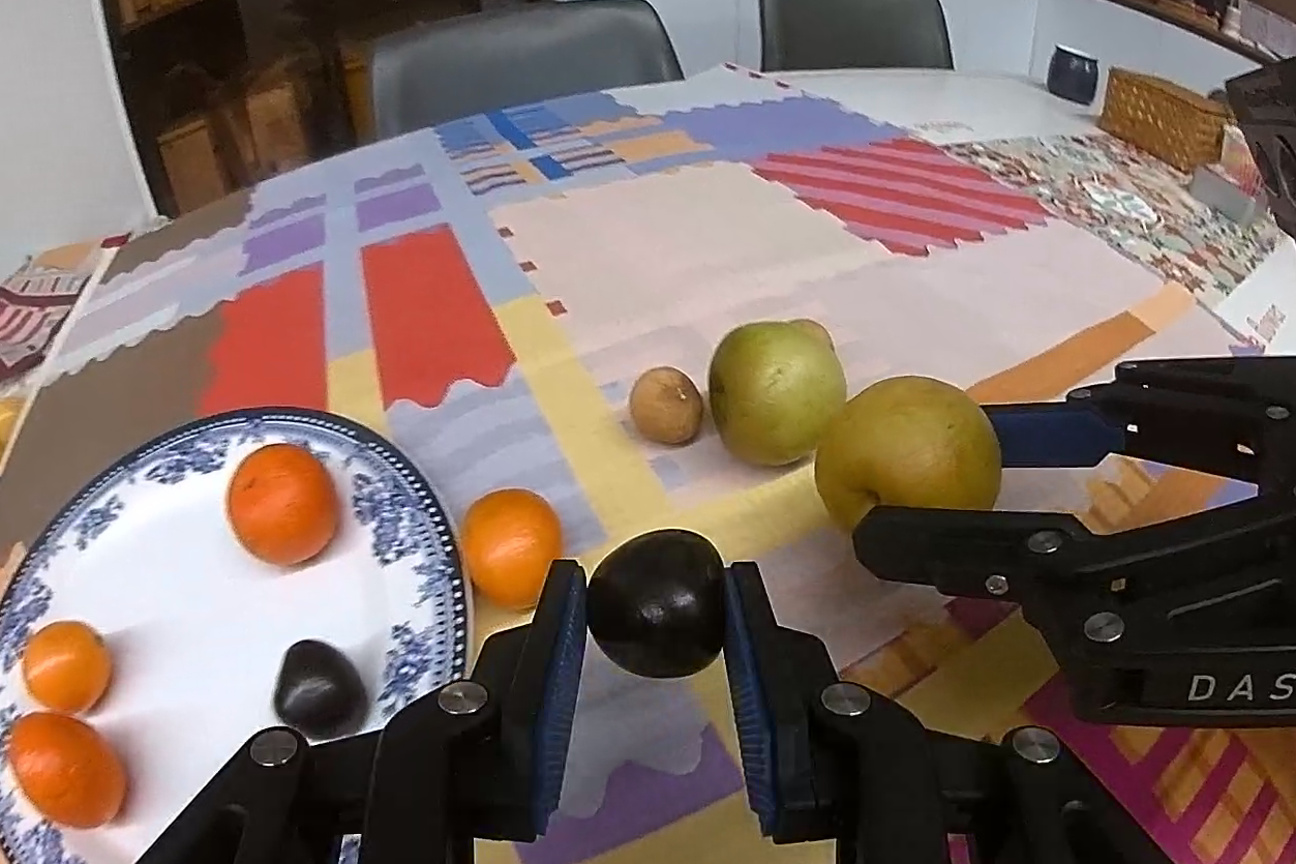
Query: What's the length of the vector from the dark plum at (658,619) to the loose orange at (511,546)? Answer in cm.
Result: 7.1 cm
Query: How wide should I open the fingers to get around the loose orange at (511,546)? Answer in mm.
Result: 29 mm
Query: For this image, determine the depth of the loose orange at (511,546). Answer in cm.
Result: 16.9 cm
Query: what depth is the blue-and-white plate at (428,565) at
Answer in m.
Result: 0.178 m
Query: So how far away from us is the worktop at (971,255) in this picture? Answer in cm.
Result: 33.9 cm
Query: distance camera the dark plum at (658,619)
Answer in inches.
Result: 4.3 in
